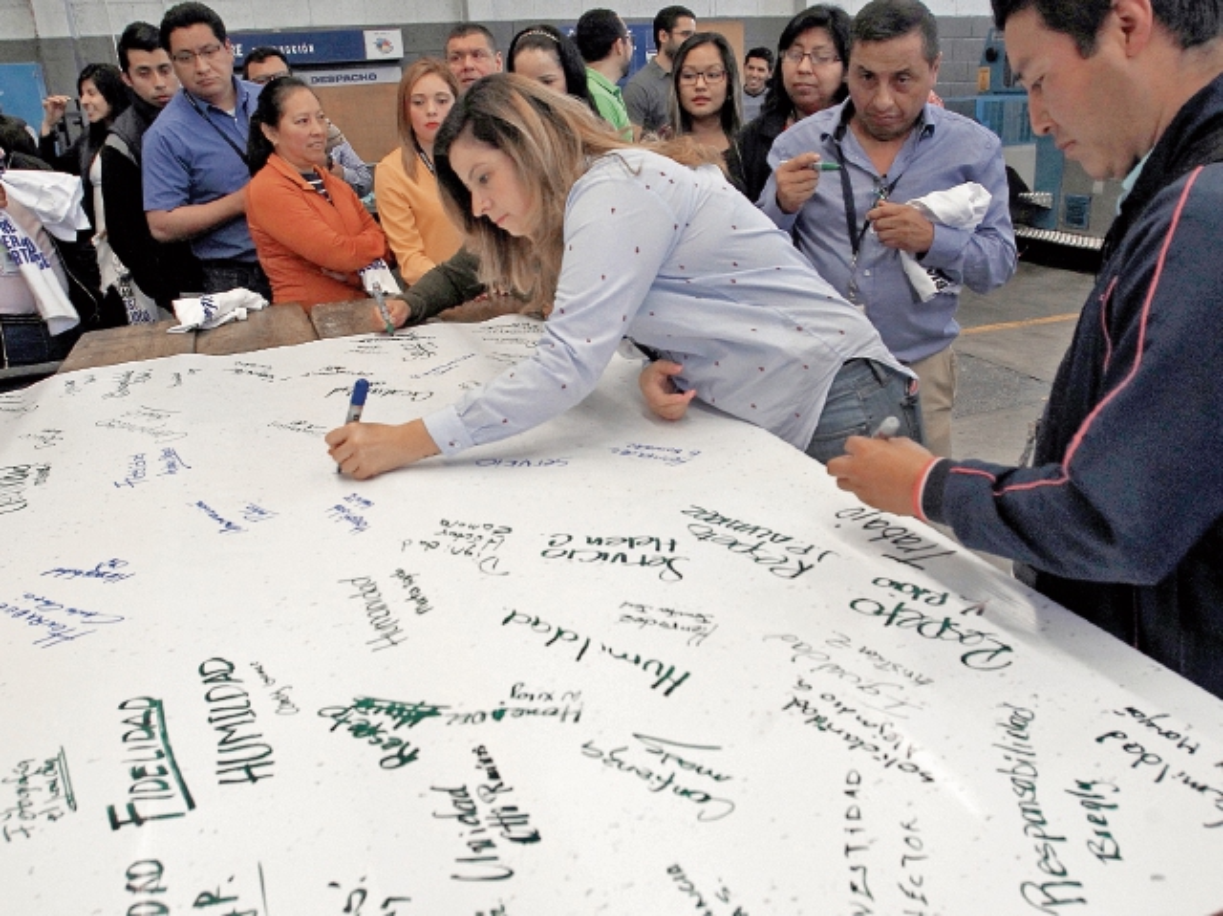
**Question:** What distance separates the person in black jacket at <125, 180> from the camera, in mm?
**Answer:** About 3404 mm

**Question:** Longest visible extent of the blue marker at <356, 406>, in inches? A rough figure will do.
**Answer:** About 6 in

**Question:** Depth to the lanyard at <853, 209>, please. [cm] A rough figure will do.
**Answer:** About 253 cm

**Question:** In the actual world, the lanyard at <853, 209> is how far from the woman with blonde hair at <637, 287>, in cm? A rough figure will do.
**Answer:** About 69 cm

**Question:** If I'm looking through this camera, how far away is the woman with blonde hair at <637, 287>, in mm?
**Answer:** About 2008 mm

